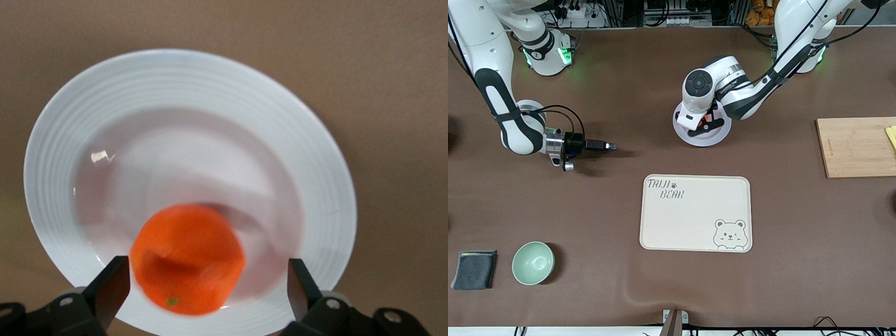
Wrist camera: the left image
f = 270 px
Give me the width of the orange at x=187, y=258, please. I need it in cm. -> about 6.5 centimetres
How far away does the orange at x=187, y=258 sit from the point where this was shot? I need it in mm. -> about 150 millimetres
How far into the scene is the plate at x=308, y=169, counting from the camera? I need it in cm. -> about 15.5 centimetres
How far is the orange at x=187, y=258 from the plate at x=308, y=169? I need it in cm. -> about 8.4 centimetres
